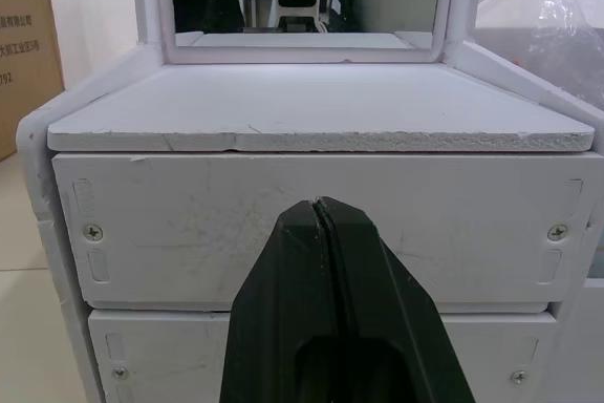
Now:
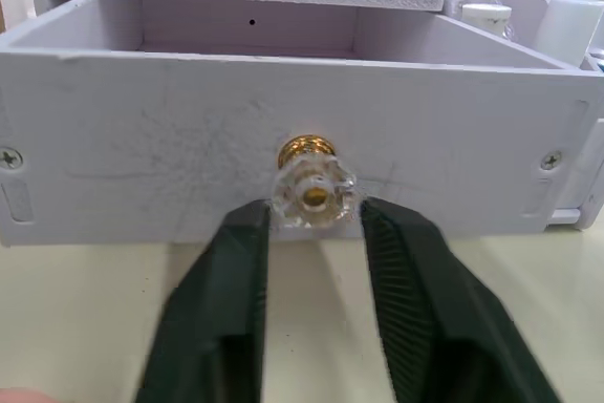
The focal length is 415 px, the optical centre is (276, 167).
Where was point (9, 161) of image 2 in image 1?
moved
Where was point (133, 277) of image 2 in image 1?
out of view
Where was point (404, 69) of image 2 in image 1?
moved
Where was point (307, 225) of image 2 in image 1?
out of view
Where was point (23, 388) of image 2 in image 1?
out of view
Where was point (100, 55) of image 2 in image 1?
moved
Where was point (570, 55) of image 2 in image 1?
out of view
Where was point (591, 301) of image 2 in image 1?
out of view
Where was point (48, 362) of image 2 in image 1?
out of view
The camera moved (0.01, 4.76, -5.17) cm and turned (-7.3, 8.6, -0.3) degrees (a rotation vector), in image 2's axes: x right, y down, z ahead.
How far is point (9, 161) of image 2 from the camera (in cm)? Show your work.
In image 1: it moved, so can't triangulate
Estimated depth ≈ 9.6 cm
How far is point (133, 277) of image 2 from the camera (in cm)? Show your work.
In image 1: out of view, so can't triangulate
Estimated depth ≈ 18.3 cm
